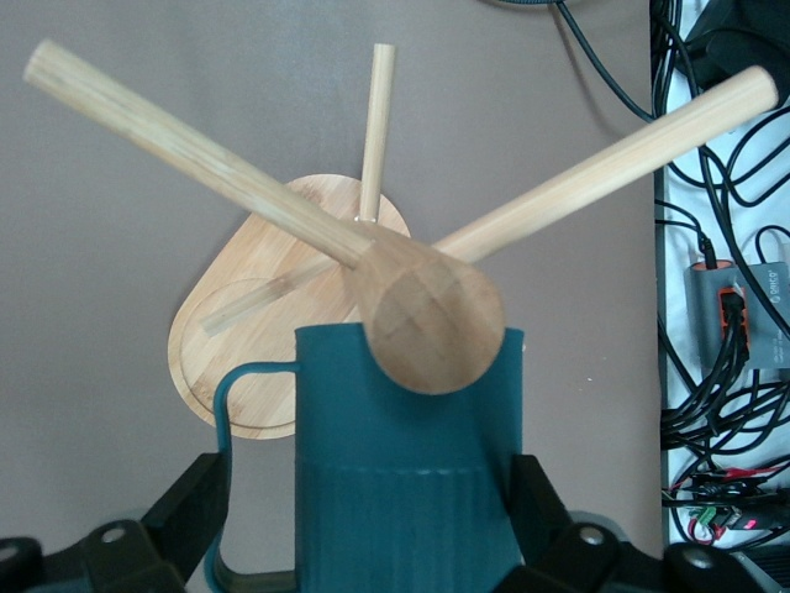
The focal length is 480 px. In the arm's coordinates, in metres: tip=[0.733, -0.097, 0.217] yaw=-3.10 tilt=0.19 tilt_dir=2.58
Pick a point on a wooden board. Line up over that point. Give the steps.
Wooden board: at (259, 253)
Spot straight below the gripper: (368, 482)
Gap right in the image: about -0.057 m
Gap up in the image: about 0.061 m
Image right, in the arm's axes = (cos(yaw), sin(yaw)) = (cos(-3.10), sin(-3.10)) = (-0.999, -0.042)
Image up, in the arm's axes = (-sin(yaw), cos(yaw)) = (0.042, -0.999)
Move = gap right * image right + gap up * image up = -0.057 * (-0.999, -0.042) + 0.061 * (0.042, -0.999) = (0.060, -0.059) m
Target = tip + move = (0.733, -0.097) + (0.060, -0.059) = (0.793, -0.156) m
Length of the move = sqrt(0.060^2 + (-0.059)^2) = 0.084 m
Lined up already (within 0.02 m)? 0.084 >= 0.02, so no
